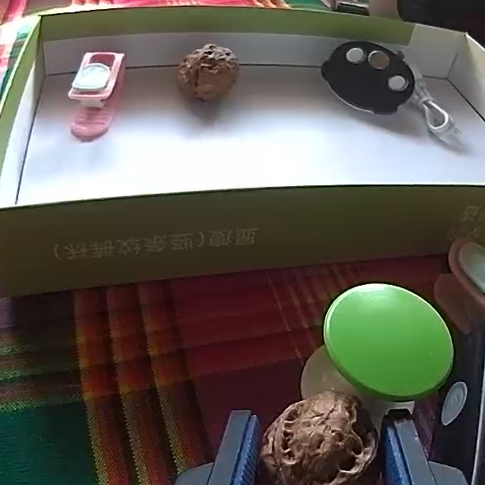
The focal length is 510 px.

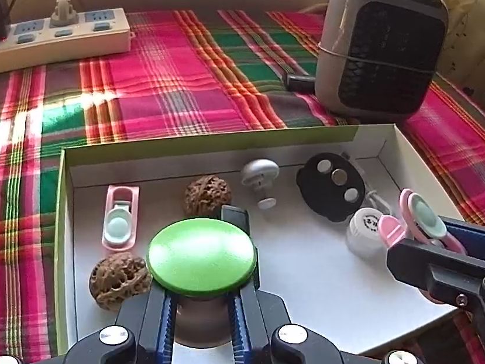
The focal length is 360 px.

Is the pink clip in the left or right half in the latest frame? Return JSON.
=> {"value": "left"}
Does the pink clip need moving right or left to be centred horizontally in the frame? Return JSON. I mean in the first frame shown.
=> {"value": "right"}
